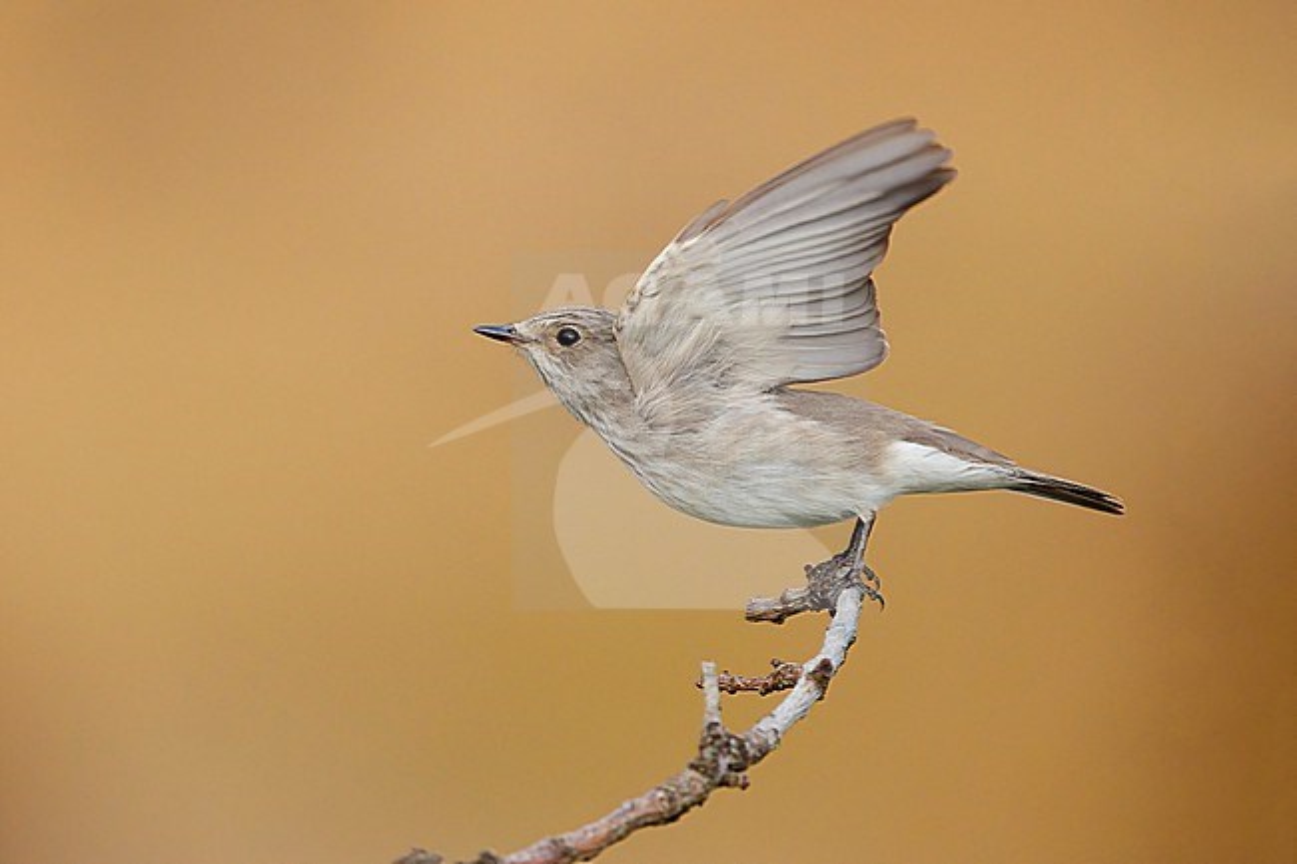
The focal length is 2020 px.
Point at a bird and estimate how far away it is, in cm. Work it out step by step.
Position in the image: (763, 346)
Opposite edges: (475, 328), (1122, 507)
Size in the image = √((1122 − 475)² + (507 − 328)²) = 671 px
Actual size ≈ 14.0 cm
Depth = focal length × actual size / size in the image = 2020 × 14.0 / 671 = 42.1 cm
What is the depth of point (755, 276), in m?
0.406
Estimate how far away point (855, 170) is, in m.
0.375
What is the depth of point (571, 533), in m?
0.518
